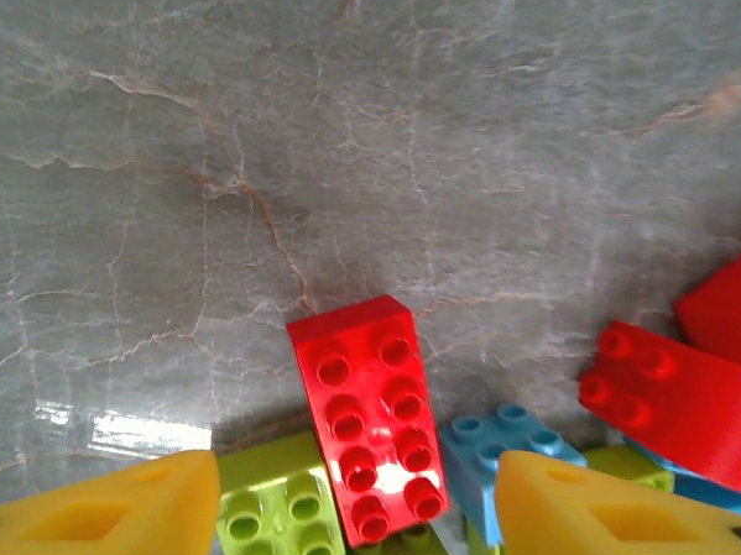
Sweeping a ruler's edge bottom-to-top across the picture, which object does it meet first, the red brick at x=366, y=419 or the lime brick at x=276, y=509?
The lime brick.
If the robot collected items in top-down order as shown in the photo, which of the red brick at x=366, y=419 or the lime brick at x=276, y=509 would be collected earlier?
The red brick.
